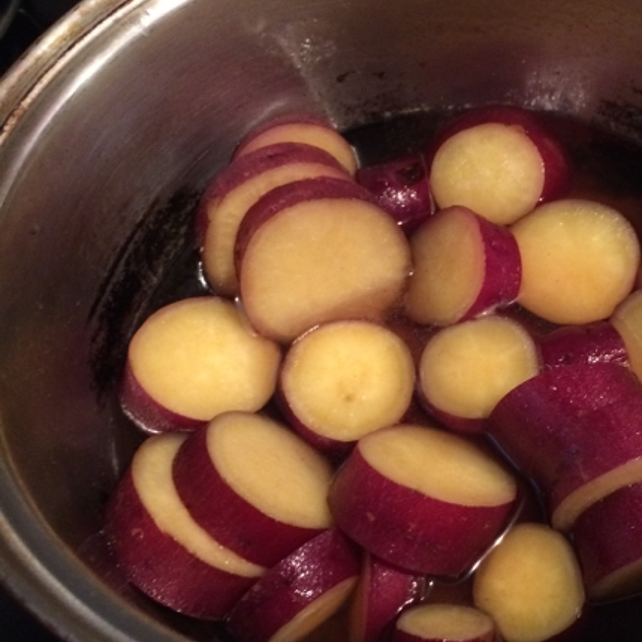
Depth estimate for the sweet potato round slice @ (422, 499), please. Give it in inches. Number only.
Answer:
12.9
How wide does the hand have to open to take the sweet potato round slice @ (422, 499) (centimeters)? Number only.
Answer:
4.1
